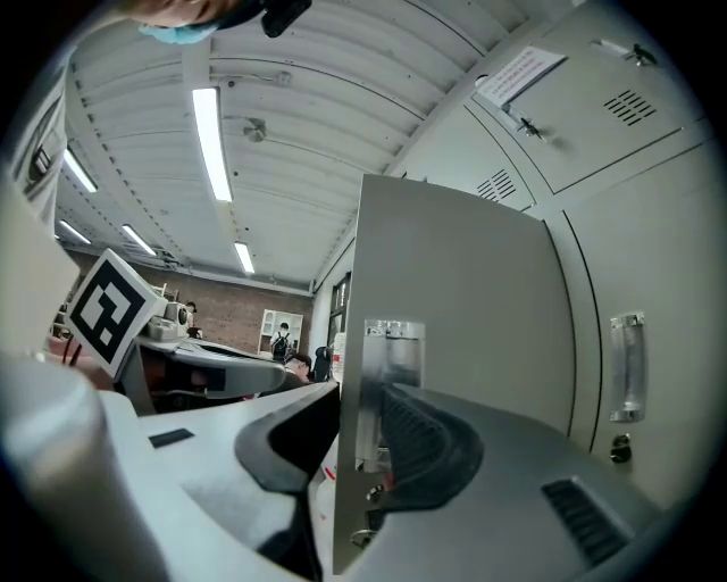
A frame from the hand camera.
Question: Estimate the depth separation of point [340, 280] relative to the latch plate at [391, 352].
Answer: By about 3.52 m.

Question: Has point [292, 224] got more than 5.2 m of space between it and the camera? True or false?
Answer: false

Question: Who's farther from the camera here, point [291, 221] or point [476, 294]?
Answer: The more distant is point [291, 221].

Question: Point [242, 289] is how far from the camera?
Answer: Close to 3.94 m.

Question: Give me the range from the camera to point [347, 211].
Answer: Close to 2.12 m.

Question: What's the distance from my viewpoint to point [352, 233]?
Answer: That's 2.23 m.

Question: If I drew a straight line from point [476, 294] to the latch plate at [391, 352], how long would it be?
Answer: It comes to 0.08 m.

